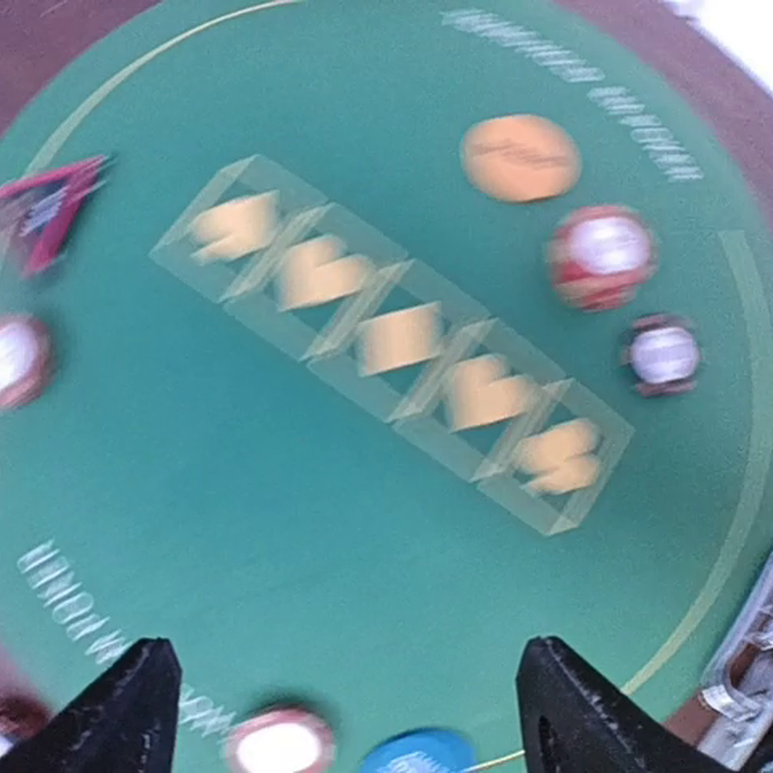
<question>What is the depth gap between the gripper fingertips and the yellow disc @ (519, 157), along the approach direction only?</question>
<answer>Roughly 8.2 inches</answer>
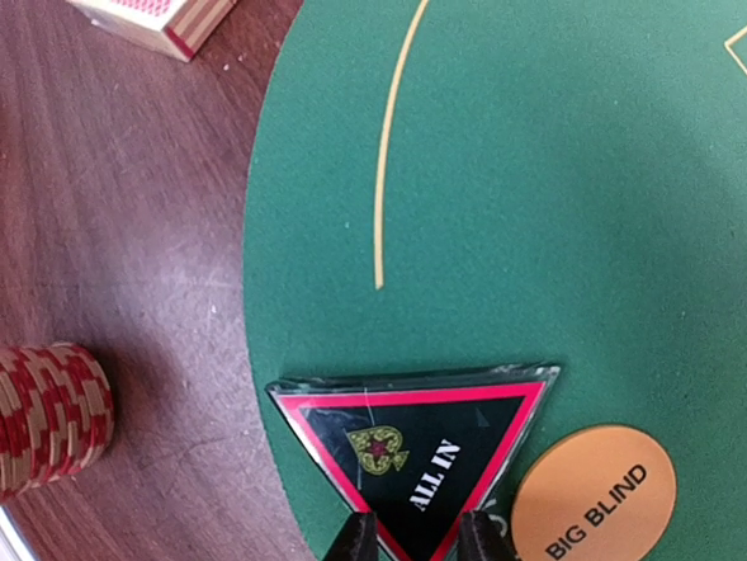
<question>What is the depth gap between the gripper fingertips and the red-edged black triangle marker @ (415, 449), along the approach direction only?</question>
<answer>Roughly 0.5 inches</answer>
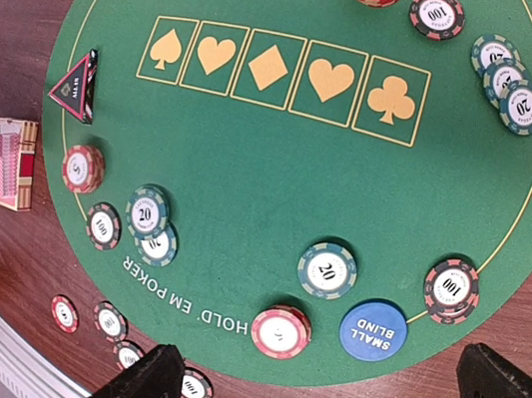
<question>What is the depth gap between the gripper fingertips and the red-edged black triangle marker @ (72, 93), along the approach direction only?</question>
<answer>Roughly 7.6 inches</answer>
